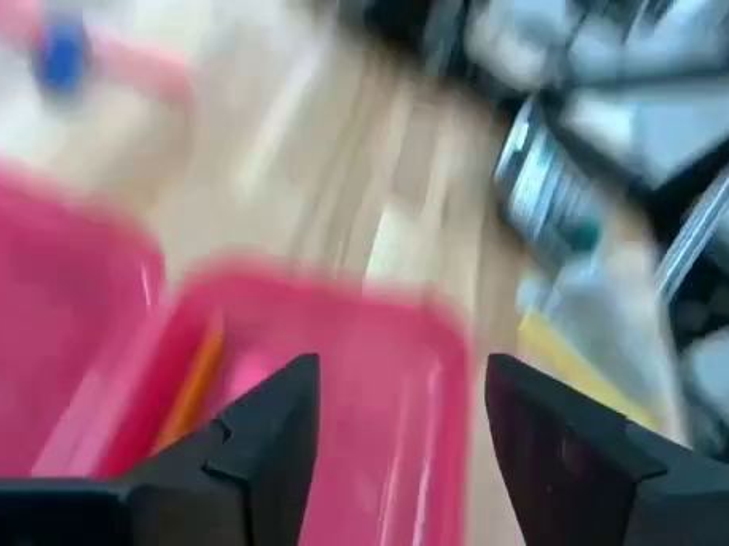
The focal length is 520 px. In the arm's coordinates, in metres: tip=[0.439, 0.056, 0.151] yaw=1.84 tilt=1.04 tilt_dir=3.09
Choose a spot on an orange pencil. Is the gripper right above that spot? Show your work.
Orange pencil: at (191, 381)
Spot straight below the gripper: (214, 519)
Gap right in the picture ≈ -0.023 m
Gap up in the picture ≈ 0.060 m
Picture right, in the arm's axes = (cos(yaw), sin(yaw)) = (cos(1.84), sin(1.84)) = (-0.266, 0.964)
Picture up, in the arm's axes = (-sin(yaw), cos(yaw)) = (-0.964, -0.266)
Move = gap right · picture right + gap up · picture up = -0.023 · (-0.266, 0.964) + 0.060 · (-0.964, -0.266) = (-0.052, -0.038) m
New position = tip + move = (0.439, 0.056) + (-0.052, -0.038) = (0.387, 0.018) m
Distance to move = √((-0.052)² + (-0.038)²) = 0.064 m
Lined up (within 0.02 m)? 0.064 ≥ 0.02, so no
